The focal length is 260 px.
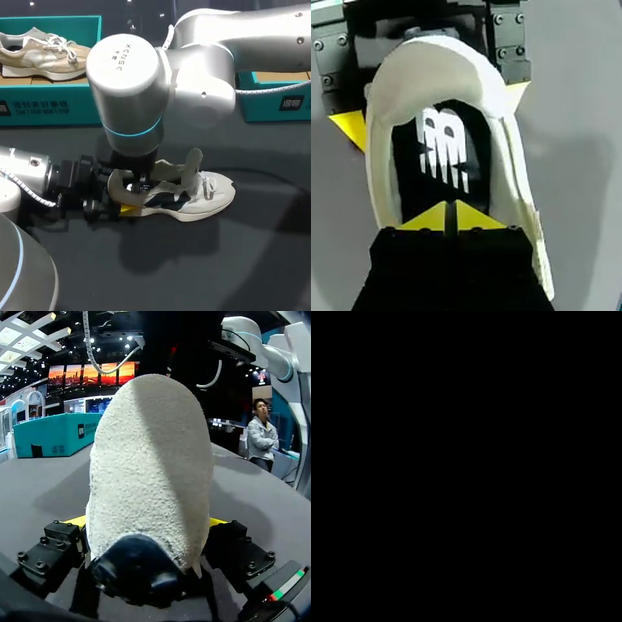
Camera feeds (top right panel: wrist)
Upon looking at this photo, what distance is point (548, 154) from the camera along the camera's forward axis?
0.751 feet

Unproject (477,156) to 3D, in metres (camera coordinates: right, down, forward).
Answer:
(0.007, 0.000, 0.162)

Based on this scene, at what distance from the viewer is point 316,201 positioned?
18.8 cm

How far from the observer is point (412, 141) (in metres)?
0.154

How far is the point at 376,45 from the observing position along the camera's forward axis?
0.573 ft

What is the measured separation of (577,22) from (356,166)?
24.2cm

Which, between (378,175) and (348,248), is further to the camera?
(348,248)

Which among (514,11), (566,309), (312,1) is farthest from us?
(566,309)

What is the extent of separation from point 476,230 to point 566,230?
0.644 ft

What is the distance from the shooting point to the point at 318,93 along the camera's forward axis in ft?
0.563

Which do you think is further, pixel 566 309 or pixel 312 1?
pixel 566 309

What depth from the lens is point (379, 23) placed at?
0.171m

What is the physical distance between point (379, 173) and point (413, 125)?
0.148 feet

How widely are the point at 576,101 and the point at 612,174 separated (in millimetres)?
100

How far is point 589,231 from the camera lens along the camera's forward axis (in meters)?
0.264

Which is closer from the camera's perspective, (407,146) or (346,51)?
(346,51)

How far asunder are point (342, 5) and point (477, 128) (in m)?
0.106

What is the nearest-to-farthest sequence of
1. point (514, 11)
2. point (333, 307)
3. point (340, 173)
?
point (514, 11)
point (340, 173)
point (333, 307)

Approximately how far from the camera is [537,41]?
0.674ft

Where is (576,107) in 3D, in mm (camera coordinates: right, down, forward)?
(106, -42, 227)

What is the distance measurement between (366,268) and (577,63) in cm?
27.5

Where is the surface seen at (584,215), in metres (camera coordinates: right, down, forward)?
(0.129, 0.070, 0.257)

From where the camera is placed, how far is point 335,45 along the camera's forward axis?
0.115 meters
